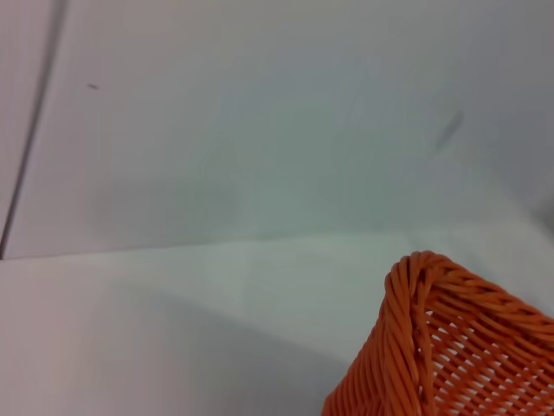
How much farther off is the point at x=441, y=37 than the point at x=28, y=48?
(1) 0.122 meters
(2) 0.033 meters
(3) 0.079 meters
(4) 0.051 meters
1
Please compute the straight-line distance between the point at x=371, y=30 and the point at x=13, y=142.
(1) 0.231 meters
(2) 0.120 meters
1
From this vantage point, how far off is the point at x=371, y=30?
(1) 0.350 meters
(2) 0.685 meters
1
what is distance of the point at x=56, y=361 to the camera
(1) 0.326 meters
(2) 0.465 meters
1
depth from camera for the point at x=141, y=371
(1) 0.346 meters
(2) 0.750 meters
1
